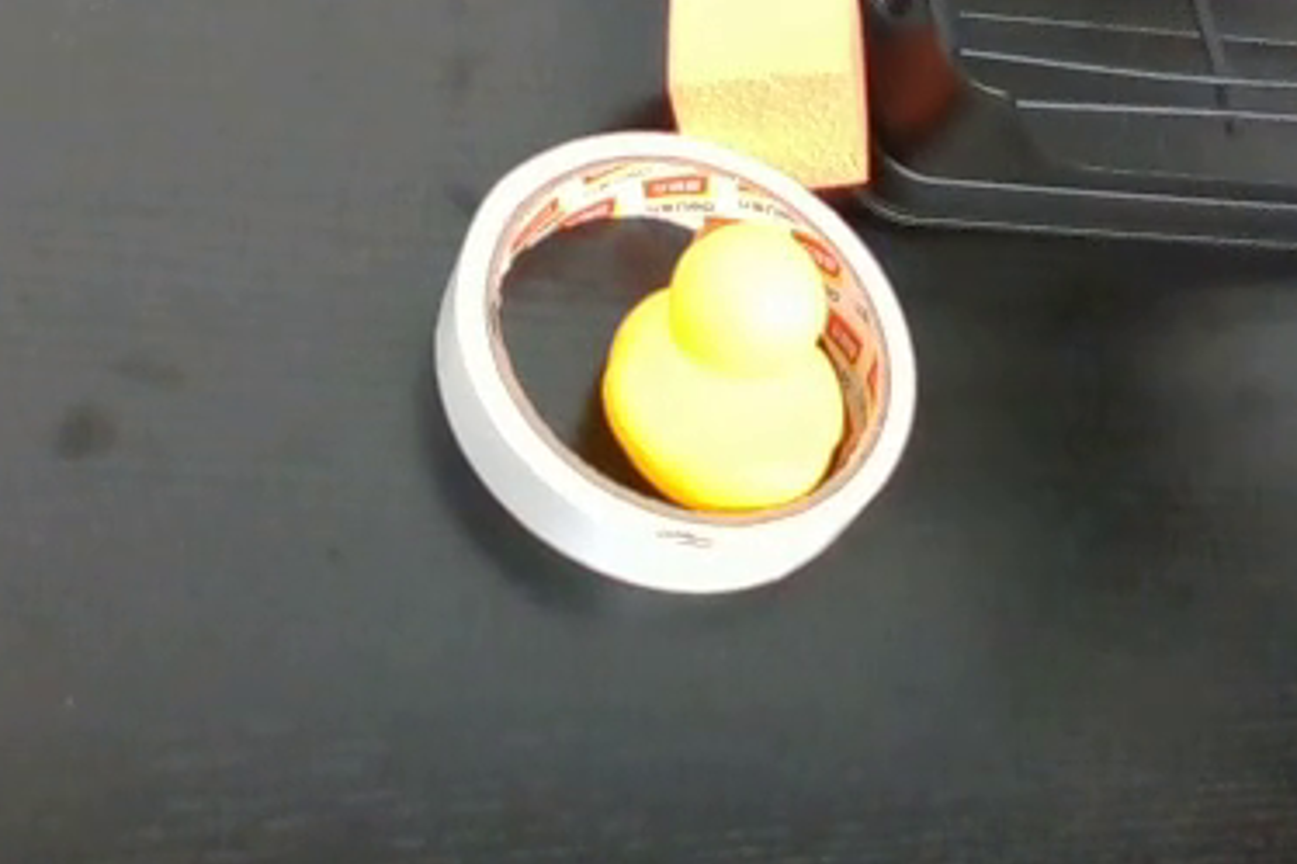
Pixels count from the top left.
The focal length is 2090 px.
The true width of the white tape roll is 0.094 metres.
The white tape roll at (660, 178) and the yellow cube at (768, 8) sit about 0.041 metres from each other.
